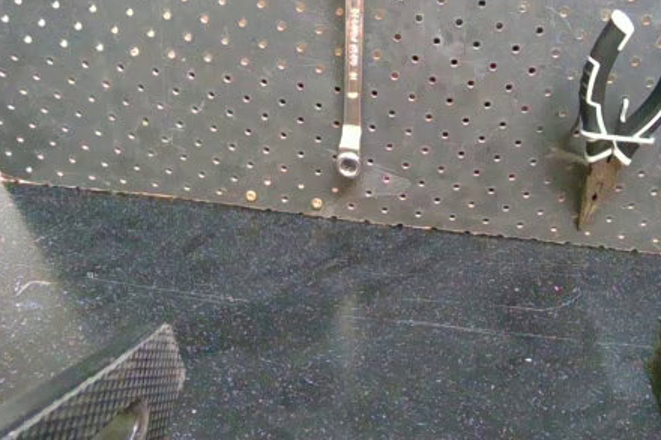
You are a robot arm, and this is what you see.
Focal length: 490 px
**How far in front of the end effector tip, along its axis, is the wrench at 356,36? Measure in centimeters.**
~24.8 centimeters

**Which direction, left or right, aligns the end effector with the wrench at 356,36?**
left

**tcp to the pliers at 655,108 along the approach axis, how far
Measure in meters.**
~0.208 meters

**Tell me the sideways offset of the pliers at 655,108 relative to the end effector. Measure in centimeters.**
right 13.4 centimeters

